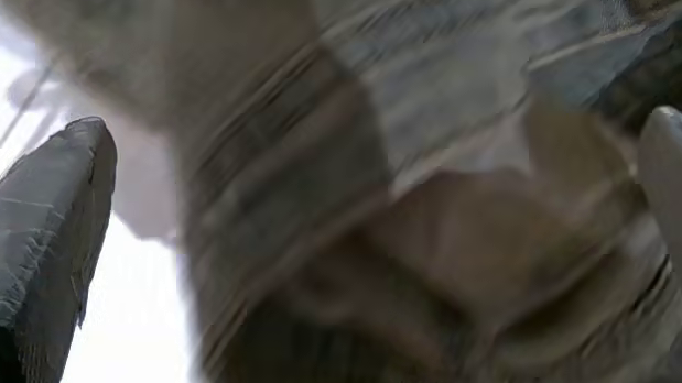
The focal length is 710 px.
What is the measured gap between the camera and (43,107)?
52.8cm

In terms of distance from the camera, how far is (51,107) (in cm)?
53.0

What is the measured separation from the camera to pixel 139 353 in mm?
561

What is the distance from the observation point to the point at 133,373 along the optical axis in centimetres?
55.9

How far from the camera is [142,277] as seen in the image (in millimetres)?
559
